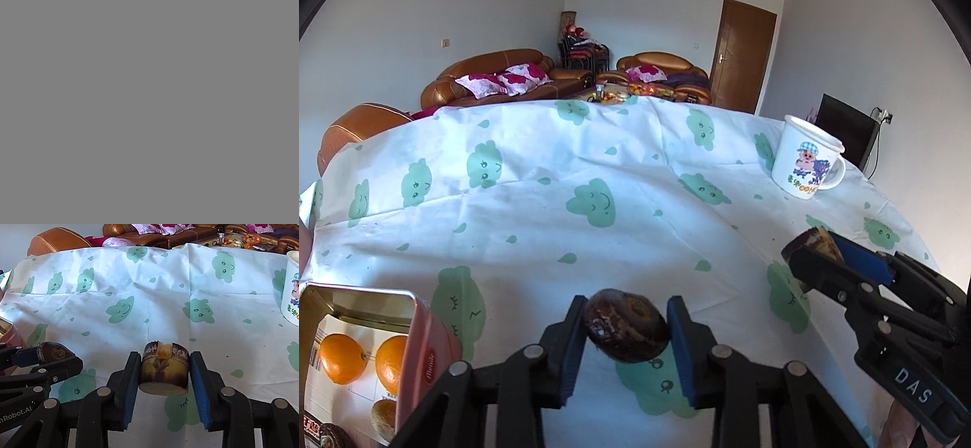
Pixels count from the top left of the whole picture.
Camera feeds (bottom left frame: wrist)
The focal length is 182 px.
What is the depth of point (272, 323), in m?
0.236
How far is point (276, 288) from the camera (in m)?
0.288
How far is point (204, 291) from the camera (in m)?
0.319
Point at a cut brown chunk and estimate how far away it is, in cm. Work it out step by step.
Pixel: (164, 368)
Edge pixels: (141, 366), (188, 371)
Apparent span = sqrt((188 - 141)^2 + (371 - 366)^2) = 47 px
Physical span: about 2.9 cm
Depth = focal length * physical span / apparent span = 182 * 2.9 / 47 = 11.2 cm
